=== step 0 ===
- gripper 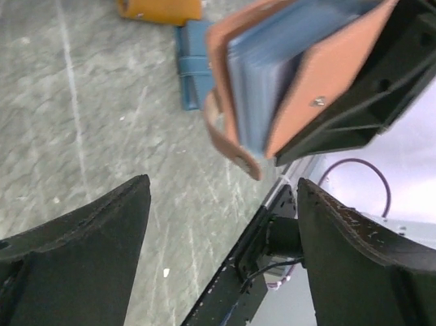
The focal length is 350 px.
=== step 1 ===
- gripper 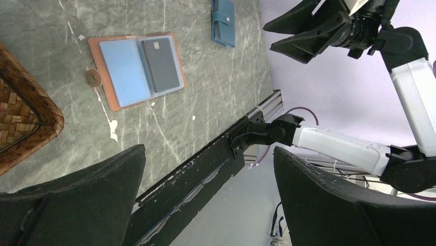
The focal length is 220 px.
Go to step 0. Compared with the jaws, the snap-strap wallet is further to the right in the image.
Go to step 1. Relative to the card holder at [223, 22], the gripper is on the left.
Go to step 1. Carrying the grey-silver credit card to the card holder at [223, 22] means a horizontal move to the right in the frame.
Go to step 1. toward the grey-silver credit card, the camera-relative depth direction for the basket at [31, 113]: farther
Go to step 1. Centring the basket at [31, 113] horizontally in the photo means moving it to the right.
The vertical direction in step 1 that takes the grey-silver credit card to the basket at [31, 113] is down.
